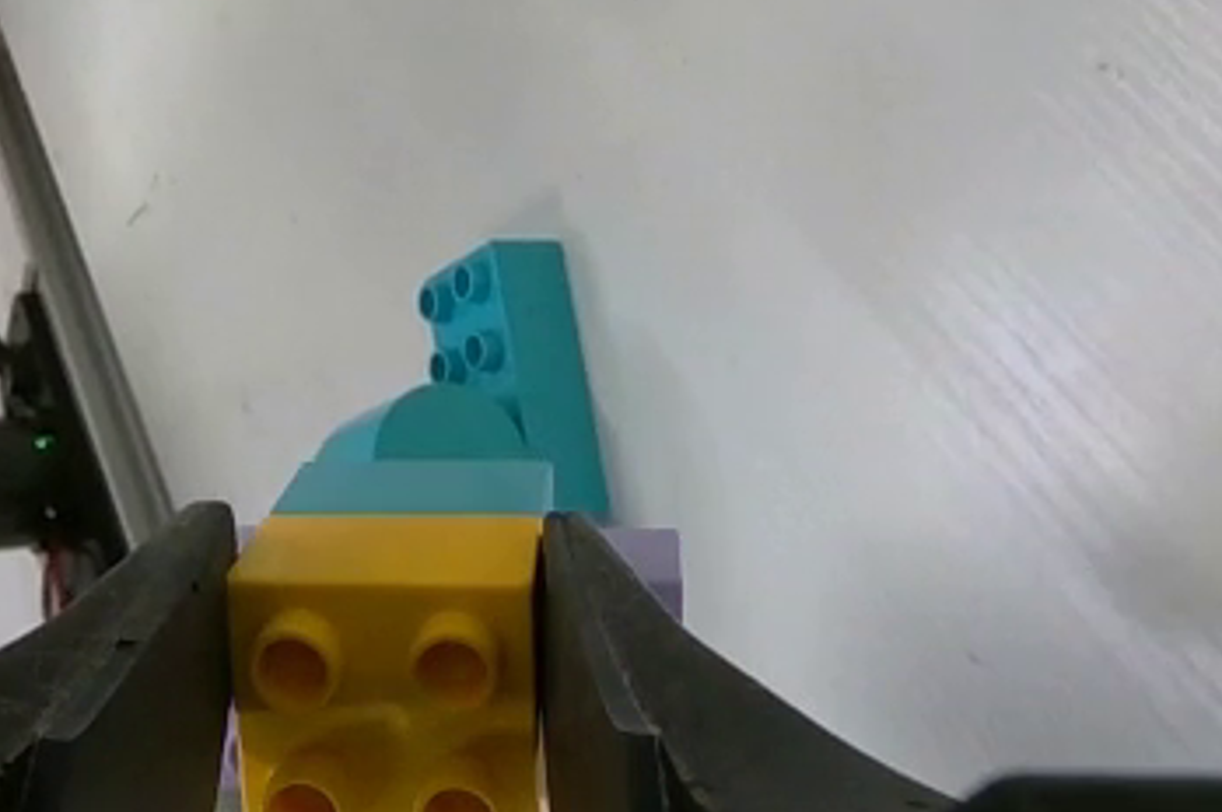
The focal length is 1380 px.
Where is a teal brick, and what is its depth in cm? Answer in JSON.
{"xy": [334, 484], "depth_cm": 16.2}
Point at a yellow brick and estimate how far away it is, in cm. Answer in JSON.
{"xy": [383, 631], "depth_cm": 13.5}
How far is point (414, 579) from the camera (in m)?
0.135
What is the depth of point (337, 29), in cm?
40.8
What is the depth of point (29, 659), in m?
0.099
